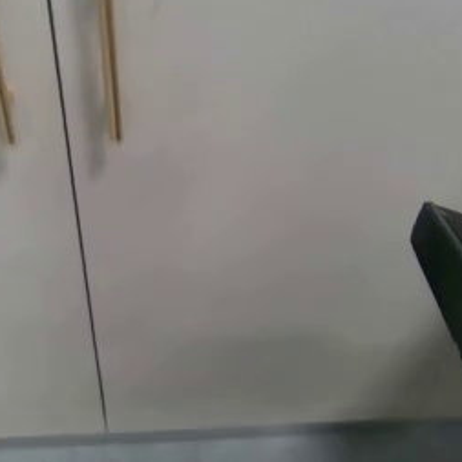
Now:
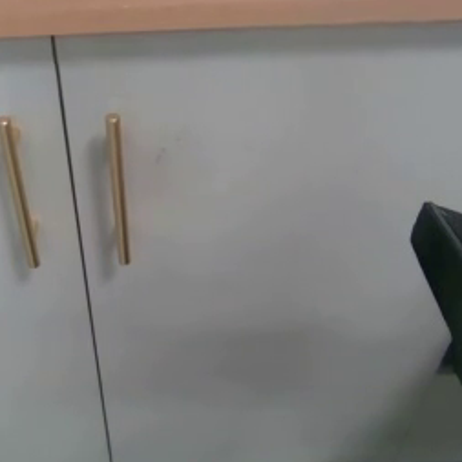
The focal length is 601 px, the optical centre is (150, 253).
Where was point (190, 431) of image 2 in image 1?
[192, 373]
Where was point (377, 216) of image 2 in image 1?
[410, 93]
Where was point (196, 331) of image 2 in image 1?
[199, 243]
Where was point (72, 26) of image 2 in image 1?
out of view
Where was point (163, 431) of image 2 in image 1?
[161, 372]
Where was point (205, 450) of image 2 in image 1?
[208, 396]
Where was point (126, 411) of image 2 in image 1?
[120, 346]
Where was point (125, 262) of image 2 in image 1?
[116, 139]
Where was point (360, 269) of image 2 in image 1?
[388, 165]
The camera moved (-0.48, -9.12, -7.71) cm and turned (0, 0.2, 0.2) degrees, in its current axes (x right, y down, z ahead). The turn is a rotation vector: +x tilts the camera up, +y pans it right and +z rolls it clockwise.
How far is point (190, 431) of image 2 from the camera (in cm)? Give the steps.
Match in image 1: (192, 373)
Lens distortion: small
Without the rotation = (192, 373) rotated by (0, -0.2, -0.2) degrees = (190, 373)
Parallax in y = 373 - 431 = -58 px
Pixels from centre = 373 - 253 = 120 px
Depth = (focal length · move down - pixels from centre · move ahead) / parallax = (601 · (-9.12) - 120 · (-7.71)) / (-58) = (-5481.12 - (-925.2)) / (-58) = -4555.92 / (-58) = 78.6 cm
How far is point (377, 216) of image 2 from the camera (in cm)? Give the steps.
Match in image 1: (410, 93)
Lens distortion: small
Without the rotation = (410, 93) rotated by (0, -0.2, -0.2) degrees = (407, 92)
Parallax in y = 92 - 216 = -124 px
Pixels from centre = 92 - 253 = -161 px
Depth = (focal length · move down - pixels from centre · move ahead) / parallax = (601 · (-9.12) - (-161) · (-7.71)) / (-124) = (-5481.12 - 1241.31) / (-124) = -6722.43 / (-124) = 54.2 cm
